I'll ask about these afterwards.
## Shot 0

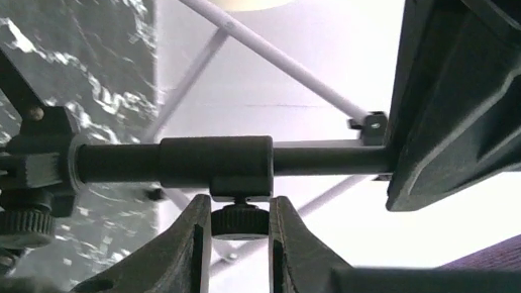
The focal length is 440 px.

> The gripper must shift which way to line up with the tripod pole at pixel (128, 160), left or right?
left
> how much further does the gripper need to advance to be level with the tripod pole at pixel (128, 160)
1.3 centimeters
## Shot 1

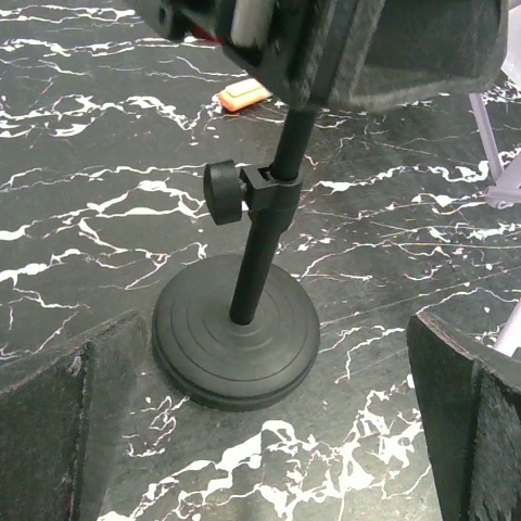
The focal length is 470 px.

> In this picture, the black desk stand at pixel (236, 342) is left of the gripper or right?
left
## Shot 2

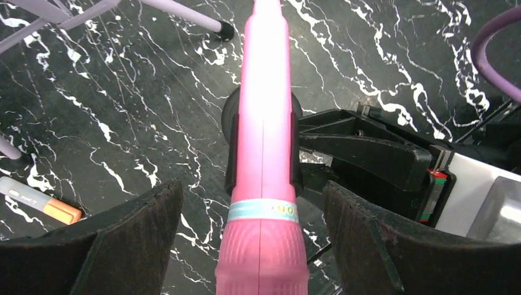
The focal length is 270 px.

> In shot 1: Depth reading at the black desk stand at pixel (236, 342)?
29.6 centimeters
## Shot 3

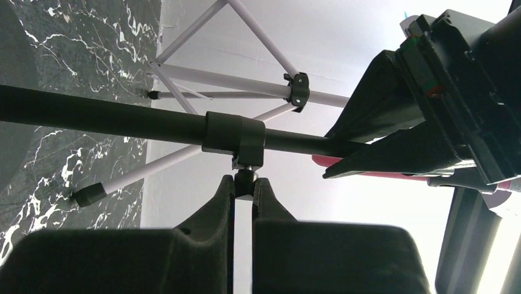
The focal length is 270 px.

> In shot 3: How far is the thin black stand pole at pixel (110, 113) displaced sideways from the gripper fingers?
left by 5.6 centimeters
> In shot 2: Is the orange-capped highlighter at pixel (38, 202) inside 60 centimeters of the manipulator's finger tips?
yes
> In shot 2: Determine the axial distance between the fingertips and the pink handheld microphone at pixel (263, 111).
2.8 centimeters
